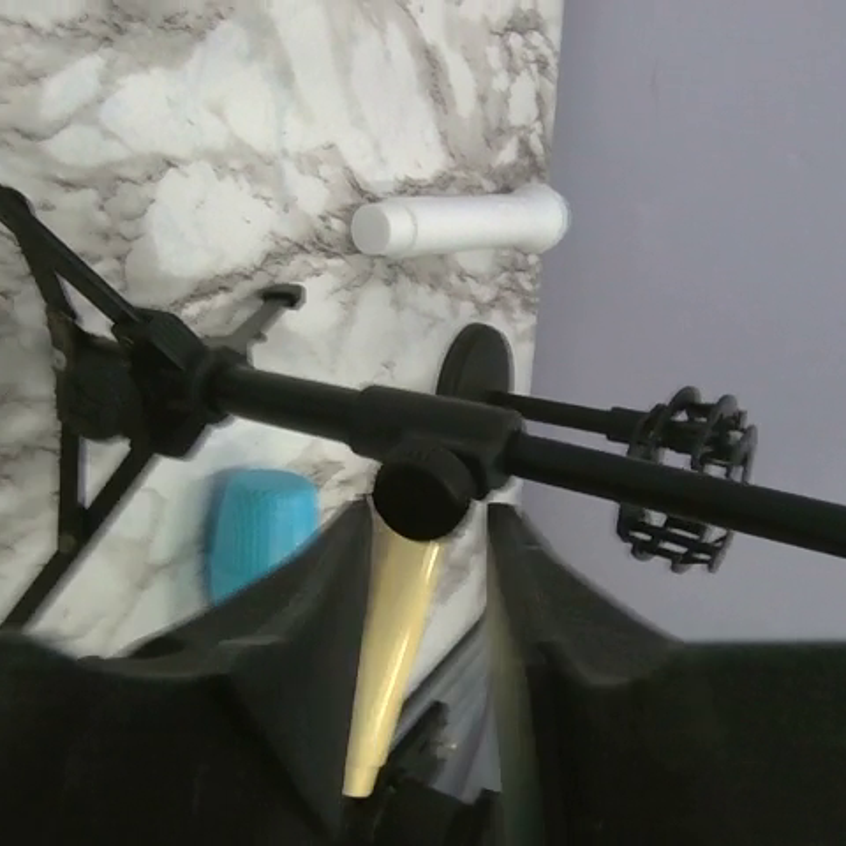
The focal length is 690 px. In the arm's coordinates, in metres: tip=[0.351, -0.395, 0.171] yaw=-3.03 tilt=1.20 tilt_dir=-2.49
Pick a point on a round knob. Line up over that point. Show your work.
Round knob: at (422, 490)
Spot straight below the gripper: (155, 457)
Error right in the image ≈ -0.011 m (as if seen from straight overhead; perspective puts the point's pixel right of the landing spot)
Error up in the image ≈ 0.012 m (as if seen from straight overhead; perspective puts the point's pixel below the landing spot)
Image right, in the arm's axes = (cos(yaw), sin(yaw)) = (cos(-3.03), sin(-3.03)) = (-0.994, -0.111)
Image up, in the arm's axes = (-sin(yaw), cos(yaw)) = (0.111, -0.994)
Move = error right × image right + error up × image up = -0.011 × (-0.994, -0.111) + 0.012 × (0.111, -0.994) = (0.012, -0.011) m
Target = tip + move = (0.351, -0.395) + (0.012, -0.011) = (0.363, -0.406) m
Length of the move = √(0.012² + (-0.011)²) = 0.016 m
Lined up before the move (within 0.02 m)? 0.016 < 0.02, so yes
